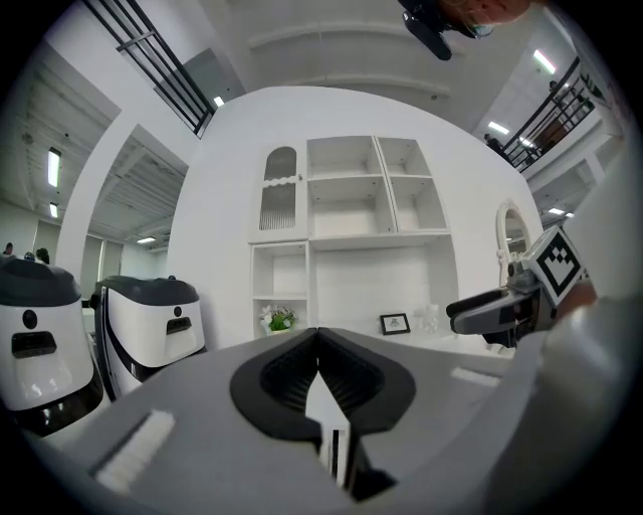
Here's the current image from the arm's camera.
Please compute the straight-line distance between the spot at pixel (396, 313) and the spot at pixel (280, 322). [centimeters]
They're about 63.3 centimeters apart.
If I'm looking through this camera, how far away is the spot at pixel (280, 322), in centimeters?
Approximately 63.0 centimeters.
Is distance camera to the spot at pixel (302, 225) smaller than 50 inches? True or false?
true
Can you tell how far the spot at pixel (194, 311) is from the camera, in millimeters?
About 704 millimeters from the camera.
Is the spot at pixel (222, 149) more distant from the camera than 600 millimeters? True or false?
true
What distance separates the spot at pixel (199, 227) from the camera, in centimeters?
106.5 centimeters.
